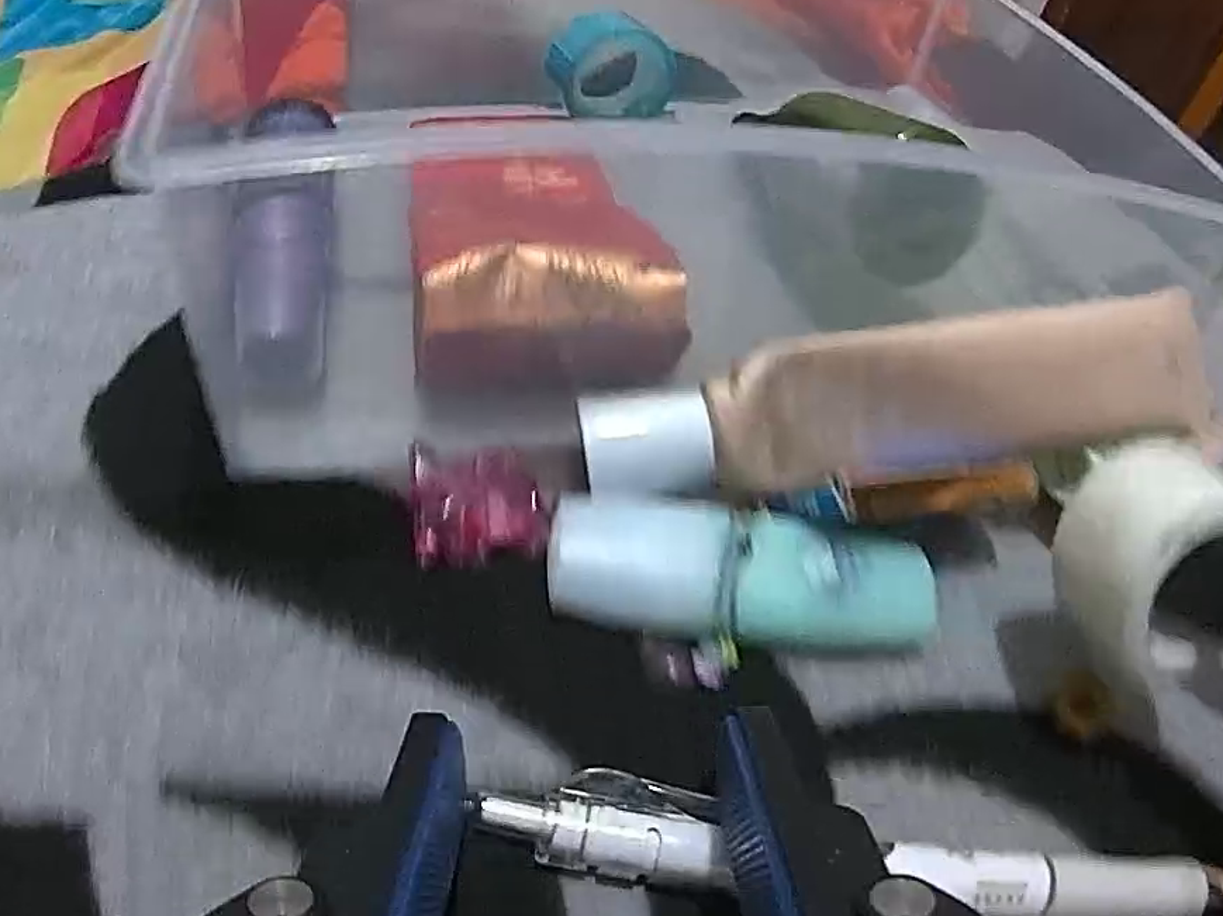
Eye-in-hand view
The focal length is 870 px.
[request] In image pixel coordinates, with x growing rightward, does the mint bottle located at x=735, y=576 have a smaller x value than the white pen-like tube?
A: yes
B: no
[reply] A
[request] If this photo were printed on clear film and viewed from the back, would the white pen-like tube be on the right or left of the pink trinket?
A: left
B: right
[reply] A
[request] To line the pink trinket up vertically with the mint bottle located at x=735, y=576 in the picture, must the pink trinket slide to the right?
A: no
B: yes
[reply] B
